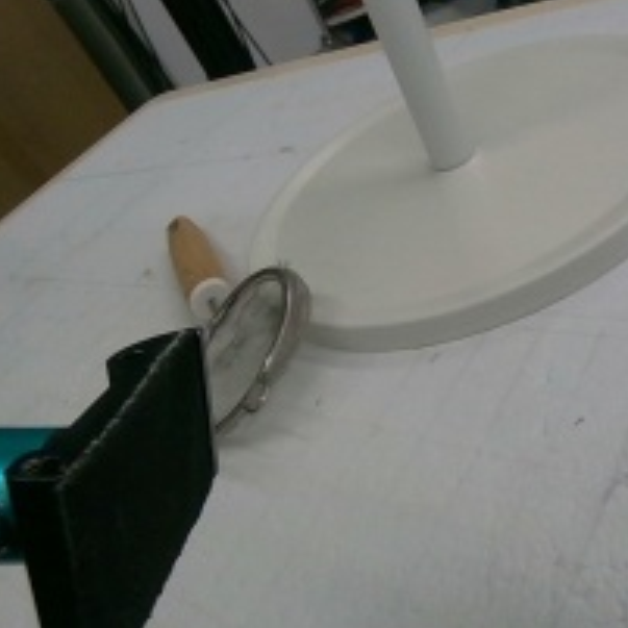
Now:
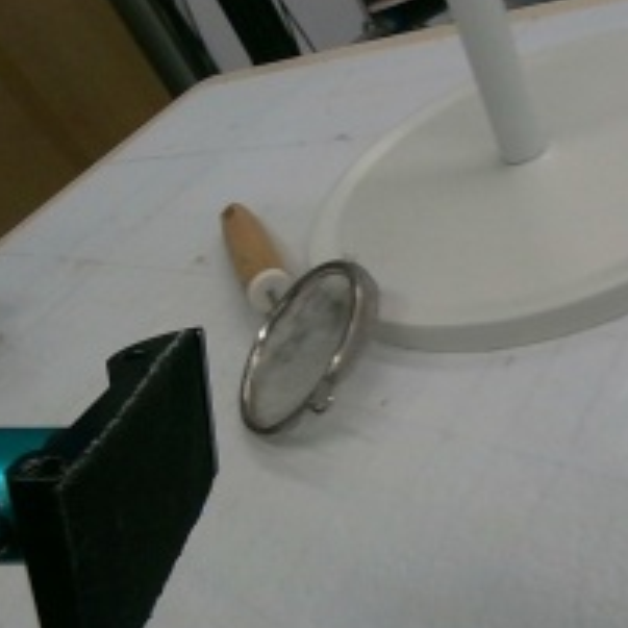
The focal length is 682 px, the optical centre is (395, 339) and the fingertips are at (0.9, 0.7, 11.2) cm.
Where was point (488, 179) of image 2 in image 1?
[419, 185]
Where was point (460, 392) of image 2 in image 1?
[388, 388]
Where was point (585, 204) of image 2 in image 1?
[506, 206]
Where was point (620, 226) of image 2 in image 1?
[536, 226]
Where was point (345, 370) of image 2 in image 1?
[277, 371]
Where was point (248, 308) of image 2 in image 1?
[191, 316]
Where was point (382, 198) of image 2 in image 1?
[319, 207]
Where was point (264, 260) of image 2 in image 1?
[205, 271]
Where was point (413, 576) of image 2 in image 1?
[340, 563]
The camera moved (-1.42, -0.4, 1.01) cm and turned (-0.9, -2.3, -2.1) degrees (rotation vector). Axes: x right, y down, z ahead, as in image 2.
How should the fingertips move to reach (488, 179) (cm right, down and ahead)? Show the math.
Same point in image 1: (419, 185)
Lens distortion: small
Corrected for the turn = (419, 185) rotated by (0.9, 2.3, 2.1) degrees = (452, 175)
Disparity in x = 452 - 488 = -36 px
Pixels from centre = 452 - 395 = 57 px
Depth = (focal length · move right - pixels from centre · move ahead) / disparity = (682 · (-1.42) - 57 · 1.01) / (-36) = (-968.44 - 57.57) / (-36) = -1026.01 / (-36) = 28.5 cm
Right of the camera = (x - centre x) · depth / focal length = (488 - 395) · 28.5 / 682 = 3.9 cm
Down from the camera = (y - centre y) · depth / focal length = (179 - 339) · 28.5 / 682 = -6.7 cm
Offset = (right, down, depth) - fingertips = (3.9, -6.7, 28.5) - (0.9, 0.7, 11.2) = (3.0, -7.4, 17.3) cm
If I closed now, would that point be between the fingertips? no
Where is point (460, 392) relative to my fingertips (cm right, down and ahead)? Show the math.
Same point in image 1: (388, 388)
Lens distortion: small
Corrected for the turn = (388, 388) rotated by (0.9, 2.3, 2.1) degrees = (414, 377)
Disparity in x = 414 - 460 = -46 px
Pixels from centre = 414 - 395 = 19 px
Depth = (focal length · move right - pixels from centre · move ahead) / disparity = (682 · (-1.42) - 19 · 1.01) / (-46) = (-968.44 - 19.19) / (-46) = -987.63 / (-46) = 21.5 cm
Right of the camera = (x - centre x) · depth / focal length = (460 - 395) · 21.5 / 682 = 2.0 cm
Down from the camera = (y - centre y) · depth / focal length = (392 - 339) · 21.5 / 682 = 1.7 cm
Offset = (right, down, depth) - fingertips = (2.0, 1.7, 21.5) - (0.9, 0.7, 11.2) = (1.1, 1.0, 10.3) cm
If I closed now, would that point be between the fingertips? no
